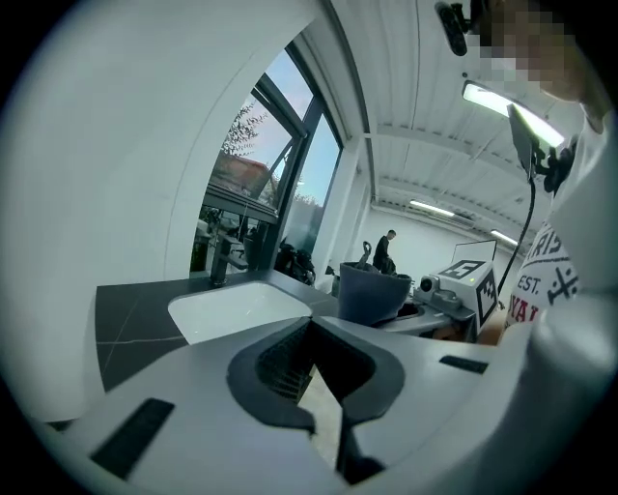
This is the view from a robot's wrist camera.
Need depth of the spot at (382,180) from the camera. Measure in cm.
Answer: about 329.6 centimeters
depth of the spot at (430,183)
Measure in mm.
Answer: about 2588 millimeters
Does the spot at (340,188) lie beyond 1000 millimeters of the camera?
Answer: yes
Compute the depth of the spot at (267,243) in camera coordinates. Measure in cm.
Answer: about 124.4 centimeters
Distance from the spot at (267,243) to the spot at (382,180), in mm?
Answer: about 3442 millimeters
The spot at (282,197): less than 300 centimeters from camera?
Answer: yes
